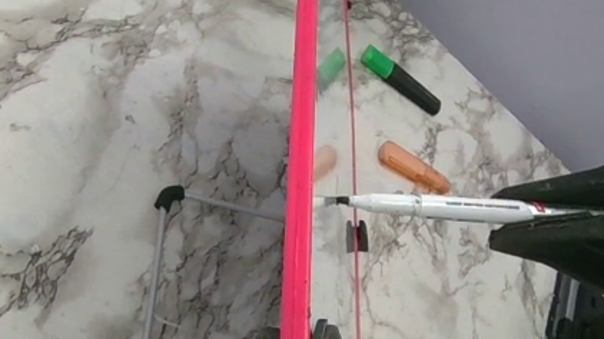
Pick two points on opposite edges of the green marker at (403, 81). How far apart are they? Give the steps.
True size ~ 10.4 cm
Edges: (364, 52), (438, 108)
Size in pixels = sqrt((438 - 364)**2 + (108 - 52)**2) = 93 px
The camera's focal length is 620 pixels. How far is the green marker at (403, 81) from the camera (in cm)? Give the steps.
Distance from the camera = focal length * true size / size in pixels = 620 * 10.4 / 93 = 69.3 cm
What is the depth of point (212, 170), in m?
0.472
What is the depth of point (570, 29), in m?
0.759
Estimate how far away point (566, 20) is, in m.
0.755
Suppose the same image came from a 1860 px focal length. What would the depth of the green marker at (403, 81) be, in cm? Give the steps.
Distance from the camera = focal length * true size / size in pixels = 1860 * 10.4 / 93 = 208.0 cm
